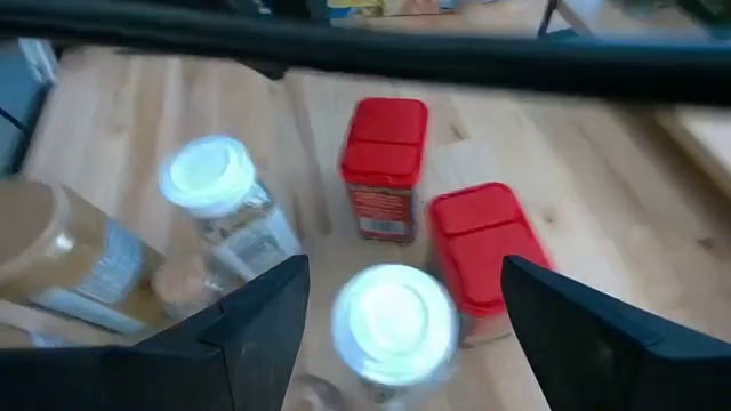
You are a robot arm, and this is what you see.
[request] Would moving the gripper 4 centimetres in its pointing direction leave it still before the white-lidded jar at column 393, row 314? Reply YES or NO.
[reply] NO.
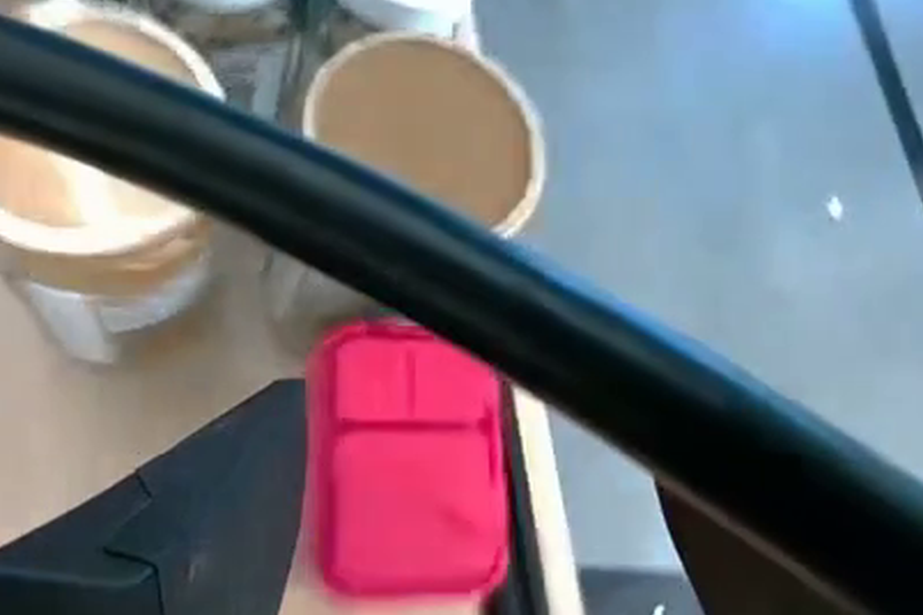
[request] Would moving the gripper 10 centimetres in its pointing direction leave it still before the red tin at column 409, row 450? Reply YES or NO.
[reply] NO.
